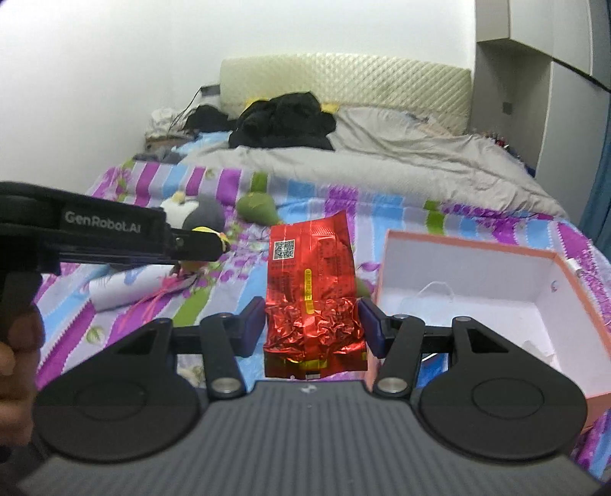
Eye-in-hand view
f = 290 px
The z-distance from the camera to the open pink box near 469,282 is 0.45 meters.
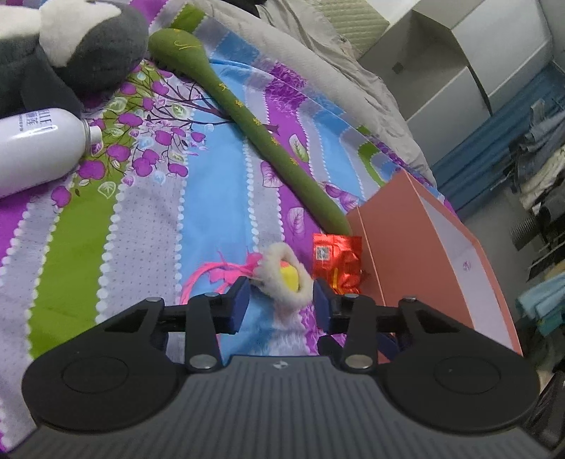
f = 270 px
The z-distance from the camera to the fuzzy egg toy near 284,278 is 0.20 meters.
